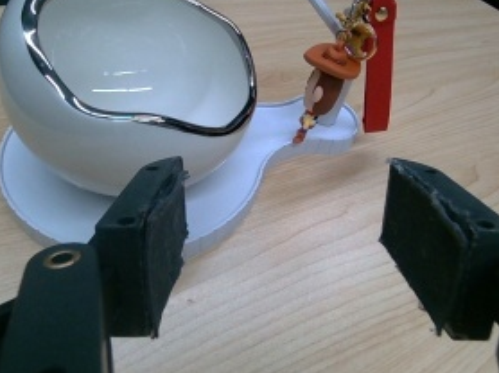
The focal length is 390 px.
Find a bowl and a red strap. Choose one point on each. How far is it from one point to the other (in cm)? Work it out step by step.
Bowl: pixel (128, 72), depth ≈ 25.4 cm
Red strap: pixel (377, 88), depth ≈ 27.0 cm
Gap in the image plane ≈ 16.8 cm
Depth gap = 27.0 - 25.4 = 1.6 cm
Distance = √(gap in the image plane² + depth gap²) = √(16.8² + 1.6²) = 16.9 cm
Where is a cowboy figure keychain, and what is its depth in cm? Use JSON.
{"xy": [336, 58], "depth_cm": 24.0}
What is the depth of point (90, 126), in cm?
16.3
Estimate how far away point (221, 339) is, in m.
0.197
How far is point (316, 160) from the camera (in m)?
0.298
